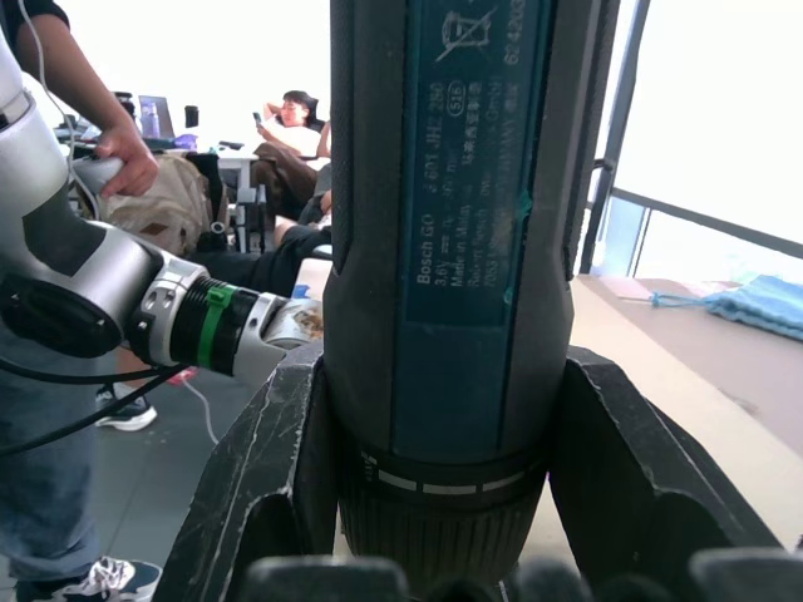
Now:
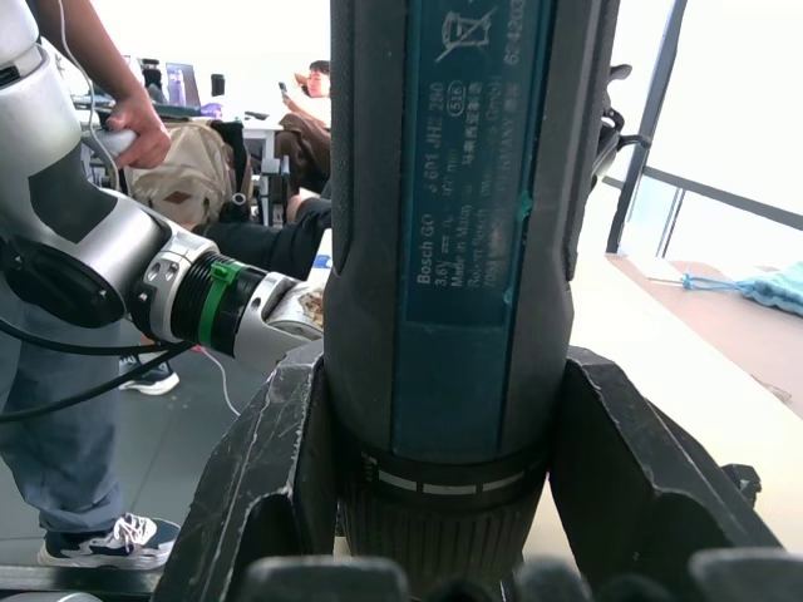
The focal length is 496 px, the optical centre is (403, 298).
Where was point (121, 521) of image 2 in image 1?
[97, 565]
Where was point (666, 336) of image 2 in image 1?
[638, 354]
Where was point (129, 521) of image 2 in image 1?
[106, 564]
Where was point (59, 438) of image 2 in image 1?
[32, 480]
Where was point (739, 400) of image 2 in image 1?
[709, 413]
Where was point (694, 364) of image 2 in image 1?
[665, 380]
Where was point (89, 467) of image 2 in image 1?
[64, 509]
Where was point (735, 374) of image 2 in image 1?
[704, 388]
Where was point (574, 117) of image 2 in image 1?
on the gripper
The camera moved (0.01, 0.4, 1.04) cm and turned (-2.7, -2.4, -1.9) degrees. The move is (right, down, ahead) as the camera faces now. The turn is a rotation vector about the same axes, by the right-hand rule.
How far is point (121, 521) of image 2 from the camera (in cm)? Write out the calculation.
In image 1: (97, 565)
Lens distortion: small
With the camera's turn undone = (97, 565) rotated by (2.7, 2.4, 1.9) degrees = (124, 520)
Disparity in x = 124 - 121 = 3 px, too small to triangulate
Estimated depth ≈ 92.4 cm
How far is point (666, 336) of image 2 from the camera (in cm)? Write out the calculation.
In image 1: (638, 354)
Lens distortion: small
With the camera's turn undone = (638, 354) rotated by (2.7, 2.4, 1.9) degrees = (661, 340)
Disparity in x = 661 - 666 = -5 px, too small to triangulate
Estimated depth ≈ 50.1 cm
